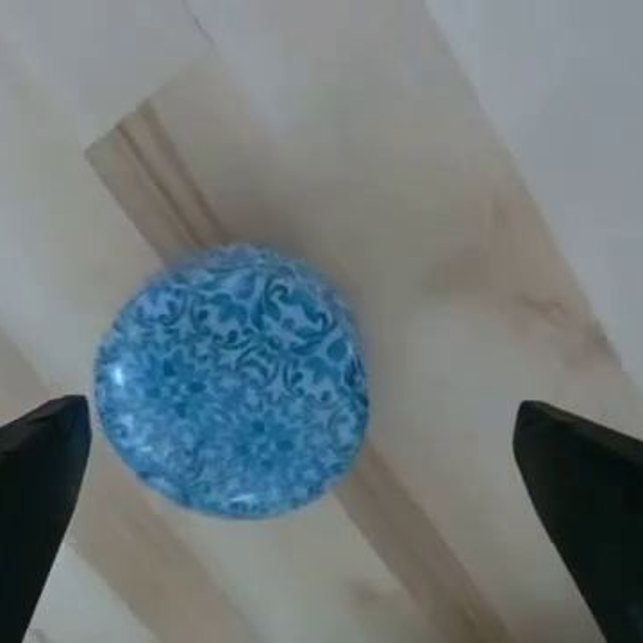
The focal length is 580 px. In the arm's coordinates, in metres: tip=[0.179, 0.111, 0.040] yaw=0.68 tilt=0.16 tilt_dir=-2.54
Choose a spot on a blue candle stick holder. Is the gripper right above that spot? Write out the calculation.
Blue candle stick holder: pixel (229, 379)
Going straight down, the gripper lands at: (312, 390)
Error right in the image: about -0.018 m
Error up in the image: about 0.002 m
Image right, in the arm's axes = (cos(yaw), sin(yaw)) = (cos(0.68), sin(0.68)) = (0.778, 0.629)
Image up, in the arm's axes = (-sin(yaw), cos(yaw)) = (-0.629, 0.778)
Move = error right * image right + error up * image up = -0.018 * (0.778, 0.629) + 0.002 * (-0.629, 0.778) = (-0.015, -0.010) m
Goal = tip + move = (0.179, 0.111) + (-0.015, -0.010) = (0.164, 0.101) m
Distance to move = sqrt((-0.015)^2 + (-0.010)^2) = 0.018 m
Lined up (within 0.02 m)? 0.018 < 0.02, so yes
